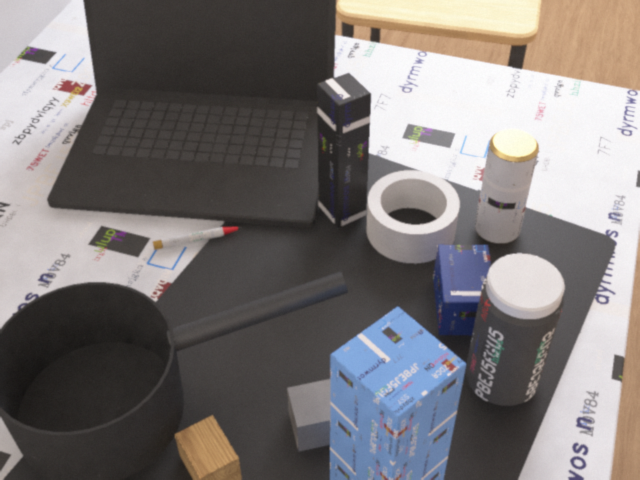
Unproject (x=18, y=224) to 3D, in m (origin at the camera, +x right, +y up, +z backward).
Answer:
(-0.361, 0.019, -1.042)

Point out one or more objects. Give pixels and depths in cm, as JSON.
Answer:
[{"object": "pen", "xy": [193, 237], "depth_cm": 100.9}]

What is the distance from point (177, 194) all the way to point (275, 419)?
333mm

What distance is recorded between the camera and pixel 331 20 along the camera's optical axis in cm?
109.8

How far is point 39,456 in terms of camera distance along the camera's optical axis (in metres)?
0.776

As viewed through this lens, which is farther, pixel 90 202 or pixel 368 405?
pixel 90 202

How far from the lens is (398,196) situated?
40.79 inches

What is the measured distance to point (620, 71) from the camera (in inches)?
99.04

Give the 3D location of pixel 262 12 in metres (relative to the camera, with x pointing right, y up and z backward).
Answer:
(-0.073, 0.288, -1.102)

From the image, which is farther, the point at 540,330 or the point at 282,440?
the point at 282,440

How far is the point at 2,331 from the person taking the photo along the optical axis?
0.811m

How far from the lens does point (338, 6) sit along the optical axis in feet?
6.304

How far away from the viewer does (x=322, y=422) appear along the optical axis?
31.54 inches

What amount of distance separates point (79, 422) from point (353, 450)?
29.7 centimetres

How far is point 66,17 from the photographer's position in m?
1.349

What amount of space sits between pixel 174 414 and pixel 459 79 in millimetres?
658

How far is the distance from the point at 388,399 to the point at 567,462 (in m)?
0.291

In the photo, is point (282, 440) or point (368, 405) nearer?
point (368, 405)
